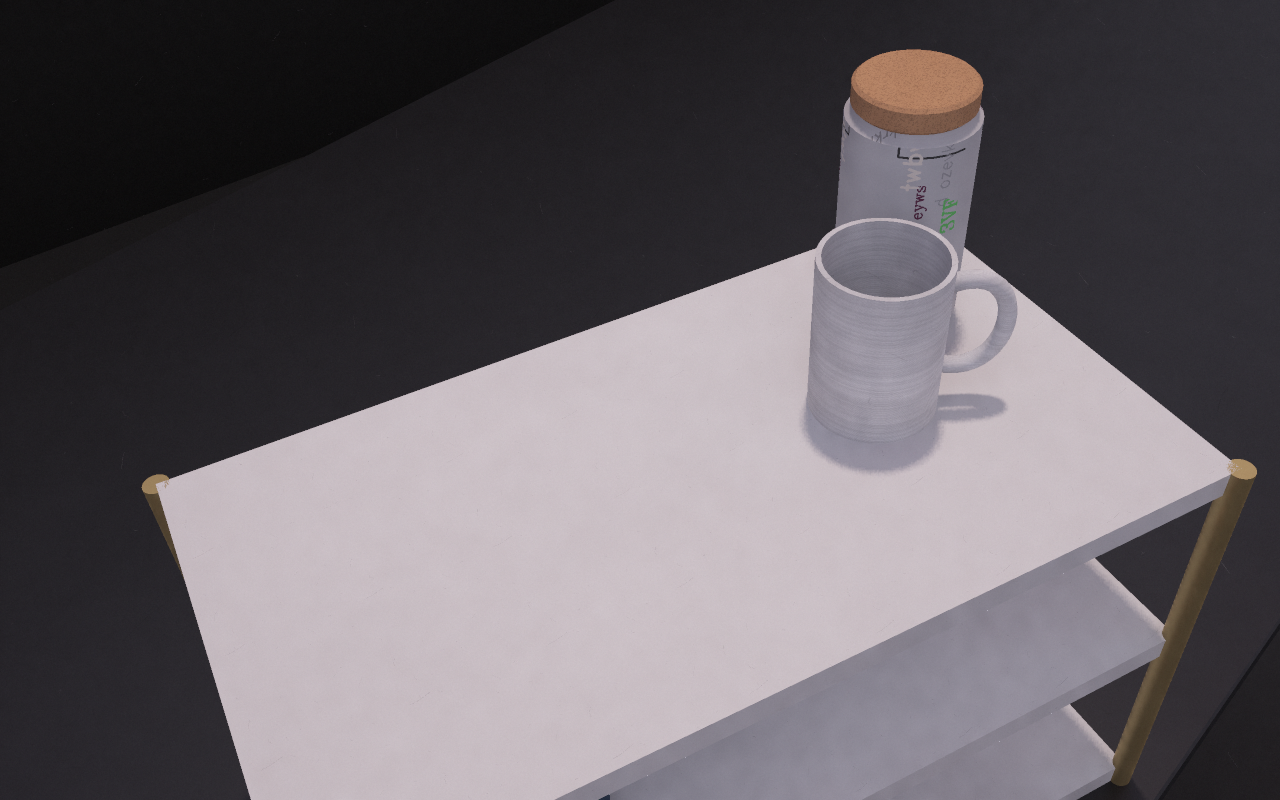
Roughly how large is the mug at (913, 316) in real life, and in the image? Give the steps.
Actual size ~ 11.3 cm
Endpoints: (907, 438), (919, 224)
Size in pixels = sqrt((919 - 907)**2 + (438 - 224)**2) = 214 px
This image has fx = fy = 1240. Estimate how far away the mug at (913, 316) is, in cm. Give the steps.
Distance = focal length * actual size / size in pixels = 1240 * 11.3 / 214 = 65.5 cm
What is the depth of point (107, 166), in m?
2.843
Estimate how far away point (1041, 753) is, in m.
0.833
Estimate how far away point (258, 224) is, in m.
1.380
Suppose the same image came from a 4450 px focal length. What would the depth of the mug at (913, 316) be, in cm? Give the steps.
Distance = focal length * actual size / size in pixels = 4450 * 11.3 / 214 = 235.0 cm
